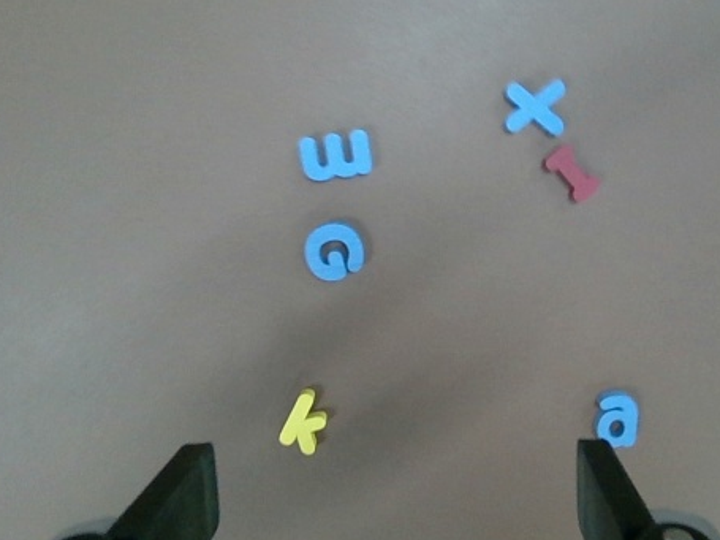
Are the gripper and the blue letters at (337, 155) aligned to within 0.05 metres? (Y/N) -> N.
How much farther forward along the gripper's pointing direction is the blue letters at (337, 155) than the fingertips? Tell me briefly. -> Close to 0.175 metres.
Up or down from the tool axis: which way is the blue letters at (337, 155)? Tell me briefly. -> Move up.
